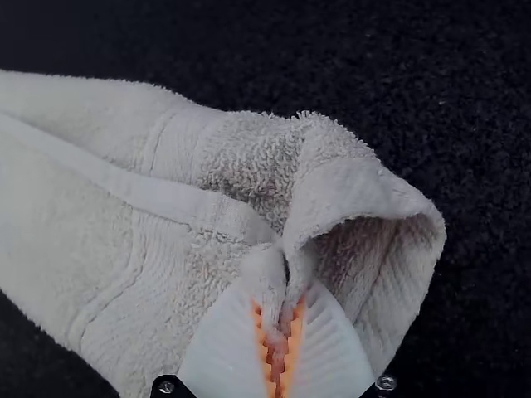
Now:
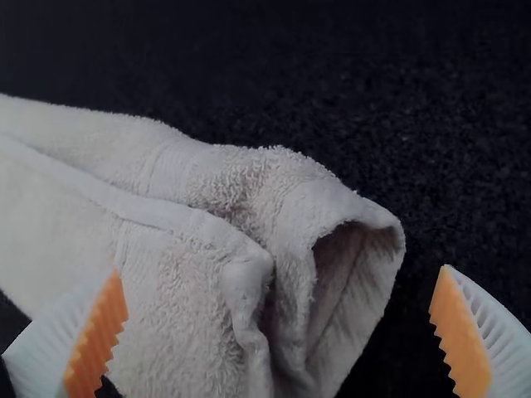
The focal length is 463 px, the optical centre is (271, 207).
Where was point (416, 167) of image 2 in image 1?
[456, 136]
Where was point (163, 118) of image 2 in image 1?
[165, 83]
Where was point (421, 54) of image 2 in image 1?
[454, 11]
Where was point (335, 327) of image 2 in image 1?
[364, 325]
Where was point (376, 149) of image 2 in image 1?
[409, 114]
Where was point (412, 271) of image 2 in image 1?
[455, 257]
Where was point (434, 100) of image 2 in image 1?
[472, 61]
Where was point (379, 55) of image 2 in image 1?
[407, 11]
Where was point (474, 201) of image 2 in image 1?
[522, 175]
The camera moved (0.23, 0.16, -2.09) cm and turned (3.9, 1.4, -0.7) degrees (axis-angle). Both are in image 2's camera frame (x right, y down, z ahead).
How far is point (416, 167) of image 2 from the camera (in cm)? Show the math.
Match in image 1: (456, 136)
Lens distortion: too large to triangulate
Depth by eye ~ 13.8 cm
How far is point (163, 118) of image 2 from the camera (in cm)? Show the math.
Match in image 1: (165, 83)
Lens distortion: too large to triangulate
Depth by eye ~ 19.6 cm
